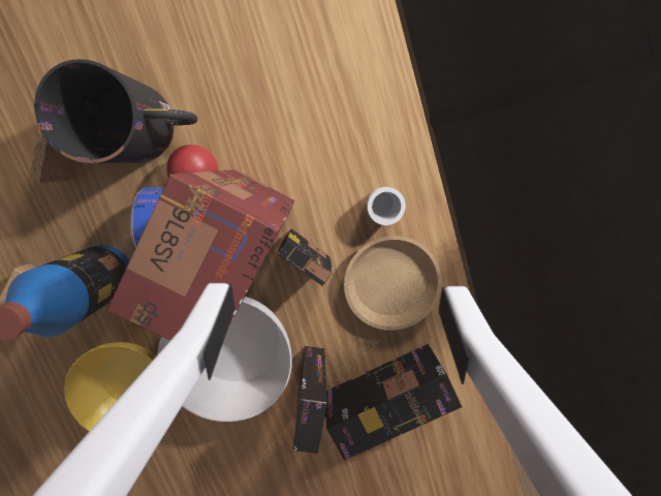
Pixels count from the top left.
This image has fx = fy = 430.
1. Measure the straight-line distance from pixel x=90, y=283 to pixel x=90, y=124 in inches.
7 inches.
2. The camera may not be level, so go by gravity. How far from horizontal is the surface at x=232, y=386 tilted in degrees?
64 deg.
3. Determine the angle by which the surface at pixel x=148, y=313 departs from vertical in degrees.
90 deg.
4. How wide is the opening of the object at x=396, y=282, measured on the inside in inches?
4 inches.
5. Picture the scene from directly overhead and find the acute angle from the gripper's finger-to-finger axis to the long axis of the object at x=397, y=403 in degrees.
26 deg.
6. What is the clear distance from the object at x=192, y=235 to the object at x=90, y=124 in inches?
2 inches.
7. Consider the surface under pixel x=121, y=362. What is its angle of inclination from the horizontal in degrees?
0 deg.
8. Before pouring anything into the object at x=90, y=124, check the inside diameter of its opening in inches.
3 inches.
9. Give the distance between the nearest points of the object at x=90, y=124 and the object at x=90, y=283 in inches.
4 inches.
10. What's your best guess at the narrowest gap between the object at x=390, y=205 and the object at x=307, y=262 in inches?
3 inches.
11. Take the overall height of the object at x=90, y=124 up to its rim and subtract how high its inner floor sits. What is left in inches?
4 inches.
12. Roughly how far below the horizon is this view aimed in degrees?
79 deg.
